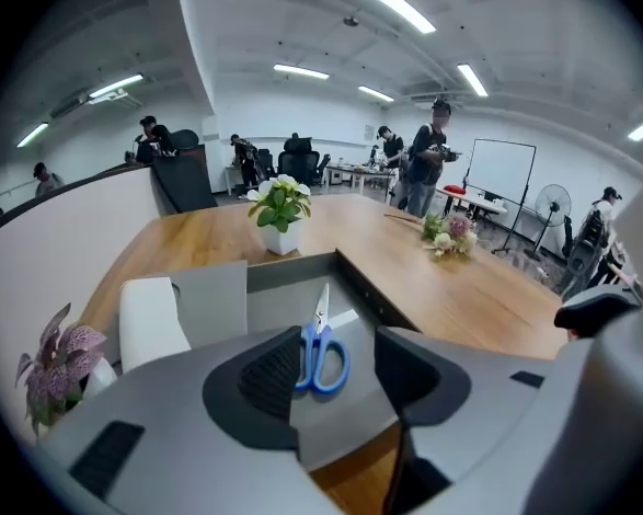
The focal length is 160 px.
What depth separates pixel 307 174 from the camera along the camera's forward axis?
62.63 inches

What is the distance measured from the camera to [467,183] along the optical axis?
229.4 centimetres

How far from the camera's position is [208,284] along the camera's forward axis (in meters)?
0.178

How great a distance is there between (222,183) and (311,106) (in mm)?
3218

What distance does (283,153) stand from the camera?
1.619 meters

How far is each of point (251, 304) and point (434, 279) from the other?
0.321 metres

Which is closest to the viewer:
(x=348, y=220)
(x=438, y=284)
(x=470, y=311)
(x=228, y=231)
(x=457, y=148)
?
(x=470, y=311)

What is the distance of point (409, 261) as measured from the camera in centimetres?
33.2

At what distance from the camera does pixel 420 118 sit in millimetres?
3628

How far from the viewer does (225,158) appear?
3557 millimetres

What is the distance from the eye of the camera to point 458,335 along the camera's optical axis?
7.00 inches

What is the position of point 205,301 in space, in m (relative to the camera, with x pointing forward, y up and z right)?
(0.156, -0.047, -0.123)

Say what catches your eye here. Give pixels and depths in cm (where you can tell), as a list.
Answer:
- pink fabric flower (53,363)
- open grey box (362,293): 23.4 cm
- white roll (153,321)

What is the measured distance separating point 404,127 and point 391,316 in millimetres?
6455

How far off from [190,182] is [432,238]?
1159 mm

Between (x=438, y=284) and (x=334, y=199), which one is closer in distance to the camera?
(x=438, y=284)

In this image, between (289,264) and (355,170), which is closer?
(289,264)

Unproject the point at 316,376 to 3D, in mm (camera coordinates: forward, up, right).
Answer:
(136, -110, -7)
